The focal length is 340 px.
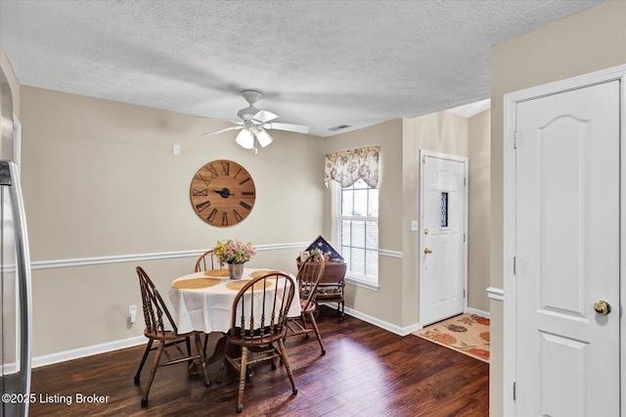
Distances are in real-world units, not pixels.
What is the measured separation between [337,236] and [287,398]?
8.59ft

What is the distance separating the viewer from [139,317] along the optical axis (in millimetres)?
3477

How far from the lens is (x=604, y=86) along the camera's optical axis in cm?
169

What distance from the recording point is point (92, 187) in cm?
323

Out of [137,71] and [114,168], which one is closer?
[137,71]

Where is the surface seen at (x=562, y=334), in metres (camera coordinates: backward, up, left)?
(-1.83, -0.68, -1.36)

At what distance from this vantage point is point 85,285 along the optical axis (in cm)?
320

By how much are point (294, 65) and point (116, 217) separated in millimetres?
2337

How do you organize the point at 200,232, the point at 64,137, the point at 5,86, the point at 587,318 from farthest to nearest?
the point at 200,232 → the point at 64,137 → the point at 587,318 → the point at 5,86

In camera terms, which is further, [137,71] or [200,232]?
[200,232]

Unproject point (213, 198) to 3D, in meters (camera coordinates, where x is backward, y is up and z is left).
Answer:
(-3.94, 0.12, 1.16)

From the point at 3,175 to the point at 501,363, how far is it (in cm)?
257

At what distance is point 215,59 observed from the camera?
2.34 m

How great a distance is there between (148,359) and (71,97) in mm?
2532

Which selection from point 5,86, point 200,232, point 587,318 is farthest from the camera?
point 200,232

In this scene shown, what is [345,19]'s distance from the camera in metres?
1.84

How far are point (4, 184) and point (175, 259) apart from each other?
9.49 feet

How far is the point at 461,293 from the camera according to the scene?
14.5 ft

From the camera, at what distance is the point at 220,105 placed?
3.41 meters

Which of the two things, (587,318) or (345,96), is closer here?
(587,318)

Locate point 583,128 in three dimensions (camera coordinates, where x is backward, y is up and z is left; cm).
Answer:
(-176, 42, -141)

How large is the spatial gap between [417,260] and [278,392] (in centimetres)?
214

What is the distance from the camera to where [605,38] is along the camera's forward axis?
169 cm
